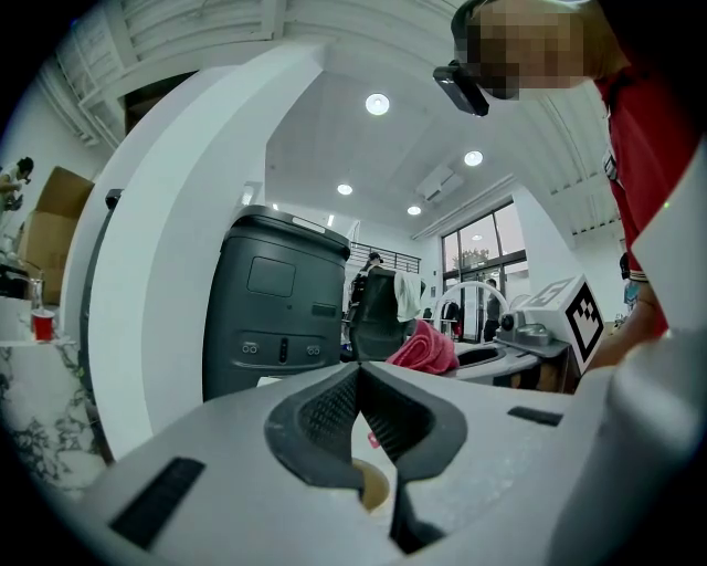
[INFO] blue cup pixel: blue cup not found
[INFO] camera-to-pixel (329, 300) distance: 71 cm
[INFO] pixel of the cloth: (425, 347)
